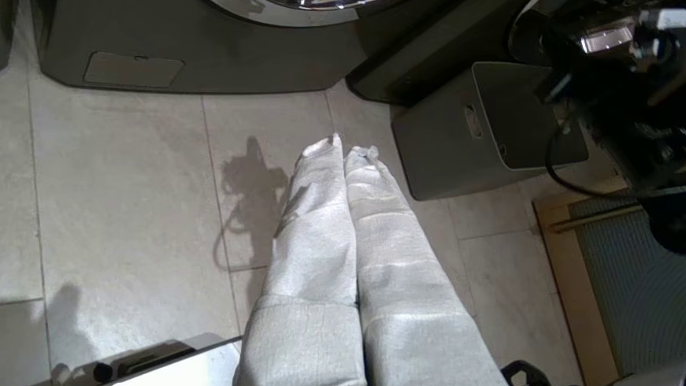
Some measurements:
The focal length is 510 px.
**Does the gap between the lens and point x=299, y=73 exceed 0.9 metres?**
yep

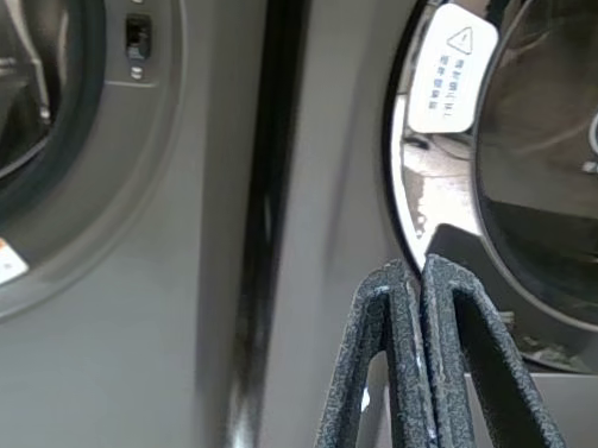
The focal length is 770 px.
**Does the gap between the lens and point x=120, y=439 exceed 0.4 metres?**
yep

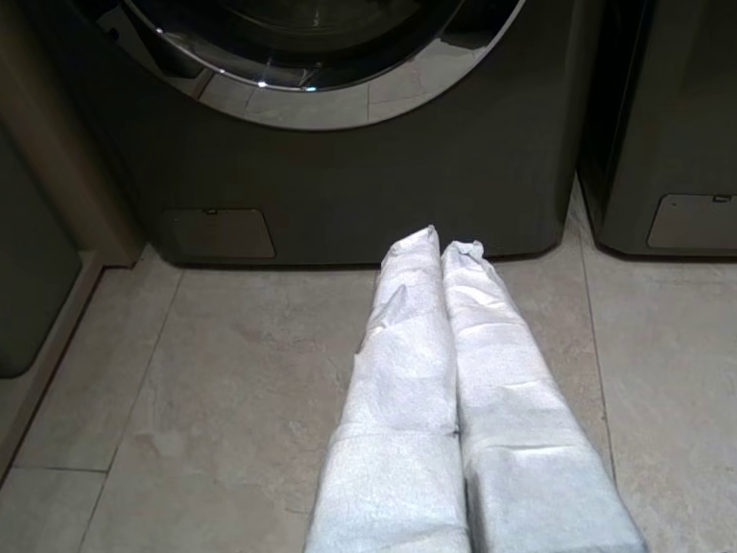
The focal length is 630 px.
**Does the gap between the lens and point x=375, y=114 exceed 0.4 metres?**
yep

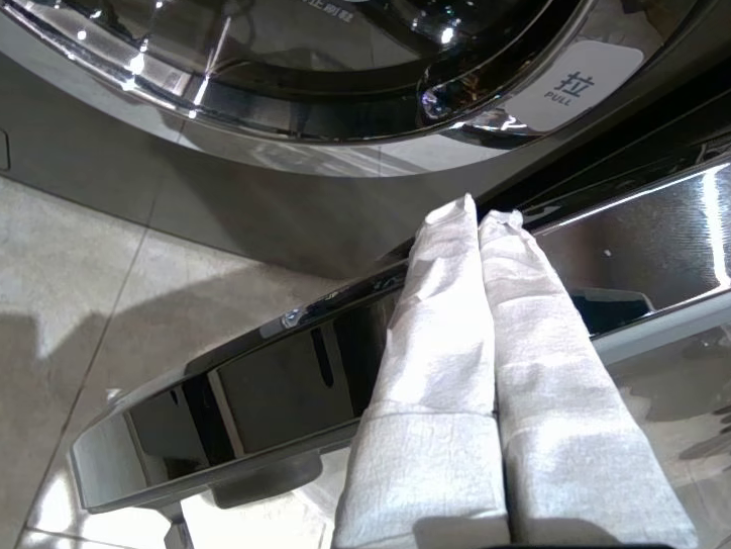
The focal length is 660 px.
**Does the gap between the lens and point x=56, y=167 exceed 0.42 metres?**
yep

